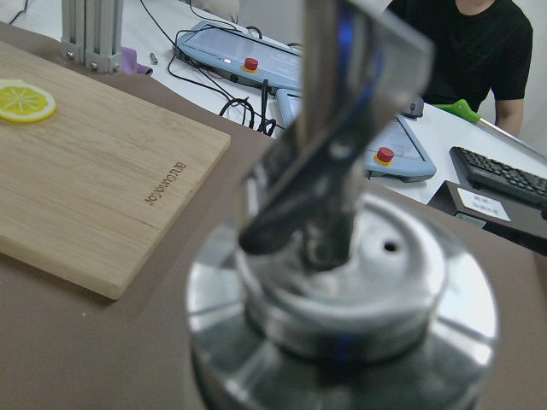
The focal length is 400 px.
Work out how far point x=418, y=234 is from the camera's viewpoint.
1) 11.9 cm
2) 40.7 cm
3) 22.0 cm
1
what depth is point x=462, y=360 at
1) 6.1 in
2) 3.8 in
2
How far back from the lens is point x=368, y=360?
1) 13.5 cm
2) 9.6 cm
2
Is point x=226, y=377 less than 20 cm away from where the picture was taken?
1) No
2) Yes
2
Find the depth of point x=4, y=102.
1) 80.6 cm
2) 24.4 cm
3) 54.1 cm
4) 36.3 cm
4
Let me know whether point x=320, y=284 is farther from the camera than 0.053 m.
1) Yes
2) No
1
